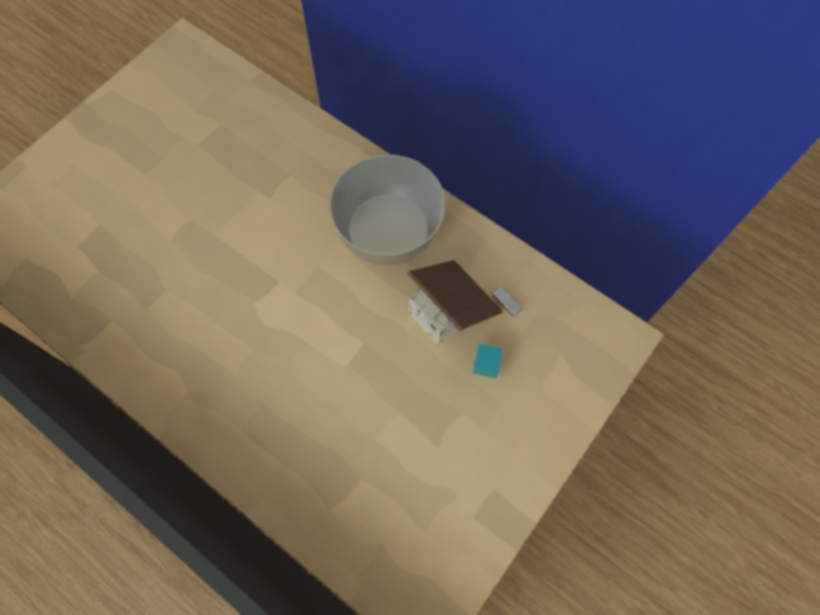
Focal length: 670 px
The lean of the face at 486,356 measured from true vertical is 90°.
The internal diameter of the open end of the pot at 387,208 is 18.6 centimetres.
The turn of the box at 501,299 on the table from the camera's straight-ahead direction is 42°.
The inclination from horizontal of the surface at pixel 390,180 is 68°.
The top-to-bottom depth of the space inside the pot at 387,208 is 8.4 centimetres.
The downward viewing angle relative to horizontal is 68°.
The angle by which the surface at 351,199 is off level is 65°.
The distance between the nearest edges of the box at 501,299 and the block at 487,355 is 7.2 centimetres.
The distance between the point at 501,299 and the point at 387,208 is 26.4 centimetres.
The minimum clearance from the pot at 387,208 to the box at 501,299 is 13.0 centimetres.
